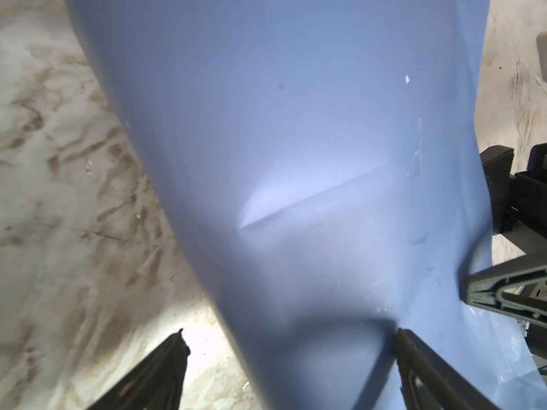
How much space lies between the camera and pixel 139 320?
11.8 cm

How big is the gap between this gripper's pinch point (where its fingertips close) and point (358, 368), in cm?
2.8

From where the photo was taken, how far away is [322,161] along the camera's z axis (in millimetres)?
66

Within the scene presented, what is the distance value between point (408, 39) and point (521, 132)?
15.32 inches

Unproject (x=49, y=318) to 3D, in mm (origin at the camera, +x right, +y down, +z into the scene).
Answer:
(-96, 46, 105)

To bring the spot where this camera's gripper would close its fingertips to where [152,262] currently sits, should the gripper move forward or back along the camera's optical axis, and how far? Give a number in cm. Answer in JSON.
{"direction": "forward", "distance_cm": 3.0}

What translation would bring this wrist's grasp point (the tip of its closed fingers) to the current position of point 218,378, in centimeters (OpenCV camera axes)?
(-3.8, 4.0, 4.1)

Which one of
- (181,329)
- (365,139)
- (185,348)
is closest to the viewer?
(365,139)

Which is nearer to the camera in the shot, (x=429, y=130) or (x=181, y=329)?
(x=429, y=130)

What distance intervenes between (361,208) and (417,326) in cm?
6.7

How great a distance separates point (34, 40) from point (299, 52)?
0.116 meters

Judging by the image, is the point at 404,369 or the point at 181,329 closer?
the point at 404,369

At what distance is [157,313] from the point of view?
0.398 feet

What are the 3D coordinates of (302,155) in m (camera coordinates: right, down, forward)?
(0.008, -0.013, 0.064)

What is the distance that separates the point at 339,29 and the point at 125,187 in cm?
11.0

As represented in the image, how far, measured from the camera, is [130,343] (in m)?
0.116

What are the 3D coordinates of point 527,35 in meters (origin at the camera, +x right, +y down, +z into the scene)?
(0.365, -0.228, 0.314)

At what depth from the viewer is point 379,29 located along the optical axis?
0.072 m

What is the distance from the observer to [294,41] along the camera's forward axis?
0.063m

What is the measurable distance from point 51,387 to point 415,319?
16.3 cm

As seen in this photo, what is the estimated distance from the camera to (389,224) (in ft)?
0.258

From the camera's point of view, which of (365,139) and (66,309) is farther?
(66,309)

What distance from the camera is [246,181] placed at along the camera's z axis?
0.202 feet

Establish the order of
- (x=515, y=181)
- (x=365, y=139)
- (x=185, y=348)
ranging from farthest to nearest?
(x=515, y=181), (x=185, y=348), (x=365, y=139)

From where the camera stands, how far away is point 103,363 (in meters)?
0.112

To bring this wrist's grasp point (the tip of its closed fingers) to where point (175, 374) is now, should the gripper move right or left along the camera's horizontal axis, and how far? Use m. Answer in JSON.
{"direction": "left", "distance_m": 0.043}

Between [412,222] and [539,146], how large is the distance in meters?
0.152
